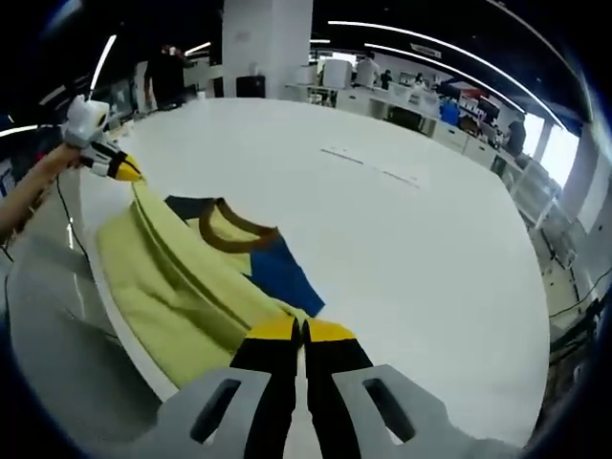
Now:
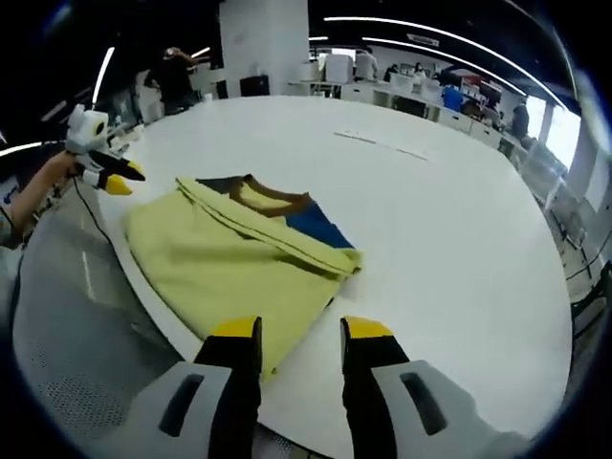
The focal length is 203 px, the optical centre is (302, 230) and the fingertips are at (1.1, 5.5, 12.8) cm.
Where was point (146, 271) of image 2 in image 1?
[117, 298]
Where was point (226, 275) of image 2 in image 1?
[186, 317]
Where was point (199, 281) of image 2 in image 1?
[162, 320]
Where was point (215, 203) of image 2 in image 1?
[169, 237]
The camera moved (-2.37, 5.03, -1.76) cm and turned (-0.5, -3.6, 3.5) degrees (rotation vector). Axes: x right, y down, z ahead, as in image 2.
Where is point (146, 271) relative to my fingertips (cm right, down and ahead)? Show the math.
In image 1: (117, 298)
Lens distortion: too large to triangulate
Depth by eye ≈ 20.6 cm
Right of the camera ≈ -20.5 cm
Down from the camera ≈ 5.3 cm
From the fingertips = (right, down, depth) − fingertips = (-20.5, 5.3, 20.6) − (1.1, 5.5, 12.8) = (-21.6, -0.2, 7.8) cm
If I closed now, would that point be between the fingertips? no
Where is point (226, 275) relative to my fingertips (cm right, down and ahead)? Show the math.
In image 1: (186, 317)
Lens distortion: too large to triangulate
Depth by eye ≈ 20.5 cm
Right of the camera ≈ -8.2 cm
Down from the camera ≈ 4.9 cm
From the fingertips = (right, down, depth) − fingertips = (-8.2, 4.9, 20.5) − (1.1, 5.5, 12.8) = (-9.3, -0.6, 7.7) cm
If I closed now, would that point be between the fingertips? no
